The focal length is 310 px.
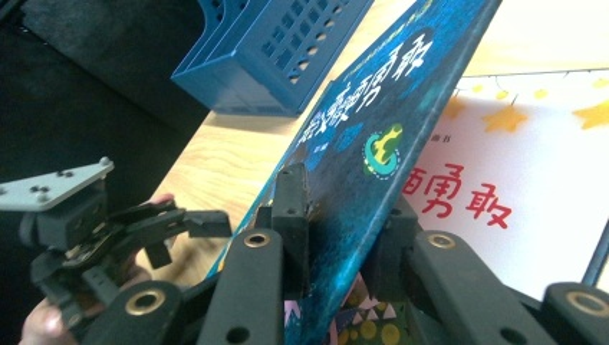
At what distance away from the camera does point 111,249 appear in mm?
236

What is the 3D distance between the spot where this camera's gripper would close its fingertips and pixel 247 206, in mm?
192

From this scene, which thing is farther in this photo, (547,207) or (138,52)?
(138,52)

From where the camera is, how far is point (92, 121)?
41.12 inches

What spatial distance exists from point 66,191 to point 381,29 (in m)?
0.297

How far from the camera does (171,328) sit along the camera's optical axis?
0.052 metres

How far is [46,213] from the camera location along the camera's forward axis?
0.202 m

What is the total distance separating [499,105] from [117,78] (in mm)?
1201

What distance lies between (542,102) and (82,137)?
1.230m

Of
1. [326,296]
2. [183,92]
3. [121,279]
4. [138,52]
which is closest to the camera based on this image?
[326,296]

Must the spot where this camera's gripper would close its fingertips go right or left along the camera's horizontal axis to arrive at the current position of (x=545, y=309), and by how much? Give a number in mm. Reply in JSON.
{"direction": "right", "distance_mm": 35}

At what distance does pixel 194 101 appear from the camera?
4.009 feet

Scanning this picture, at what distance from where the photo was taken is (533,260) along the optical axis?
0.401 ft

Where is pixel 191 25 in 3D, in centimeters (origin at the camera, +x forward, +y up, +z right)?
(116.1, 54.9, -41.9)

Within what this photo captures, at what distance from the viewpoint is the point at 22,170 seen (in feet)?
3.138

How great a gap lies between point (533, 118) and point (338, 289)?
14.4 cm

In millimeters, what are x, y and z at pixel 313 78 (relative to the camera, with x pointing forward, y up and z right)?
(322, 97, 10)

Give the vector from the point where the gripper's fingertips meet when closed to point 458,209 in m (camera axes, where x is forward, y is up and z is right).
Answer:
(0.041, -0.012, 0.068)

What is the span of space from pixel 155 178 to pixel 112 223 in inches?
40.21

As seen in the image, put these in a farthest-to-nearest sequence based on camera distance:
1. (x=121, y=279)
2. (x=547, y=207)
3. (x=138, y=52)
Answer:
(x=138, y=52) → (x=121, y=279) → (x=547, y=207)

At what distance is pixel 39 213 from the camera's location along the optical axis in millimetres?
199

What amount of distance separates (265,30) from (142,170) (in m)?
1.045

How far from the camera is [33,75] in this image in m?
0.944

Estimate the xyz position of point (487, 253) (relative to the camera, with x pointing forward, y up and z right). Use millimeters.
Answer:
(134, -35, 80)

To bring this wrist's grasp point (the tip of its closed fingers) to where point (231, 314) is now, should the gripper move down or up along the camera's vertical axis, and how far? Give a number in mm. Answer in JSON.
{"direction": "down", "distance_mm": 16}

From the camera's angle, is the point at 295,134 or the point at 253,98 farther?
the point at 253,98
